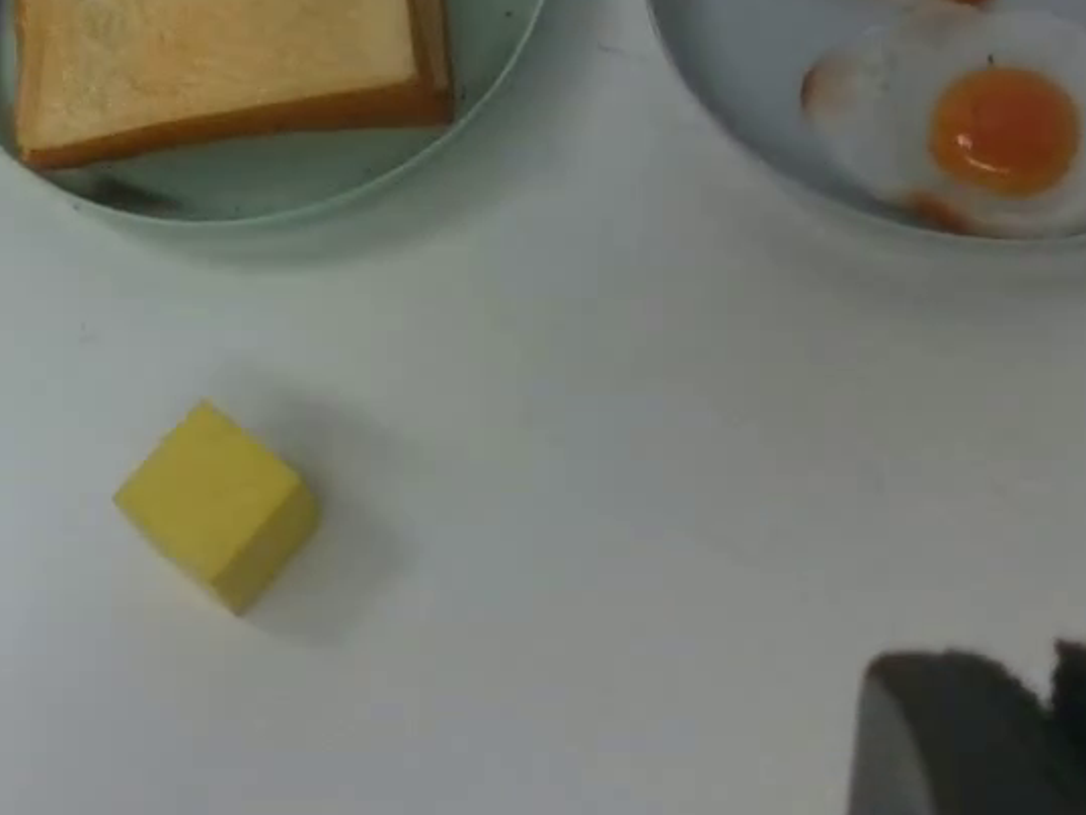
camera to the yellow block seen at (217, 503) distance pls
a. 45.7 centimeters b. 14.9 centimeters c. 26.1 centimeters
a.
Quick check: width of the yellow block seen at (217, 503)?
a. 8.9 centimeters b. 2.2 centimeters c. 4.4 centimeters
c.
